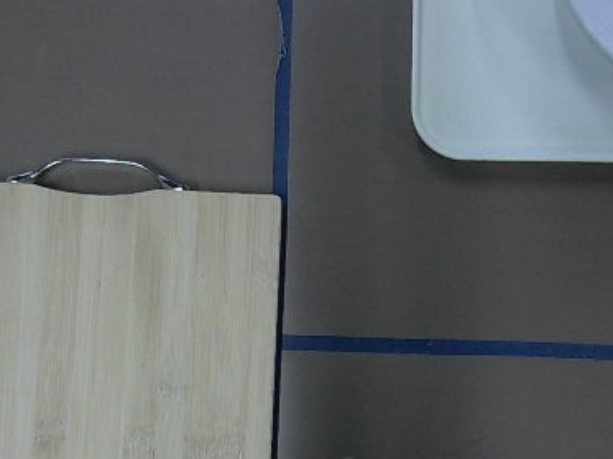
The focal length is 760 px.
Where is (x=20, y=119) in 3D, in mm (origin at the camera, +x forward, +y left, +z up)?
(501, 187, 72)

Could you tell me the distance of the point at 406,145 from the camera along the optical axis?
50.3 centimetres

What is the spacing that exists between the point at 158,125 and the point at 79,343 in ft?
0.490

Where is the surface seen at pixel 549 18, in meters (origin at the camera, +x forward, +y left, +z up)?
(0.511, -0.158, 0.136)

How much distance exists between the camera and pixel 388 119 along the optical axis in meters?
0.505

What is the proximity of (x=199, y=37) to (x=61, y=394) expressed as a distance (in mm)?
248

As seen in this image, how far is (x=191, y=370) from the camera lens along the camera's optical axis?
1.570 feet

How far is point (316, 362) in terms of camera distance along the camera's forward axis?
1.606 feet

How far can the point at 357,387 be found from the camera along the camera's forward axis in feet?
1.602

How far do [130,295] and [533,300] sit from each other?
0.259 m

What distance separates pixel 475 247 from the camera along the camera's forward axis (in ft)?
1.633

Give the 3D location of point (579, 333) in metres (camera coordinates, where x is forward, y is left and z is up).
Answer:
(0.492, -0.176, -0.067)

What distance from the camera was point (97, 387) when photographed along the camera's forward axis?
0.476 m

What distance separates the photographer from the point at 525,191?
50.2 cm

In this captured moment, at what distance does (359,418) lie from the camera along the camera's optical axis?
0.486 meters

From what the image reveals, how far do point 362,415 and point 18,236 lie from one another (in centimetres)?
24.9

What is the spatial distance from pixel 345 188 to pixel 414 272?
0.232ft

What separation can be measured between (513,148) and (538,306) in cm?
10.3
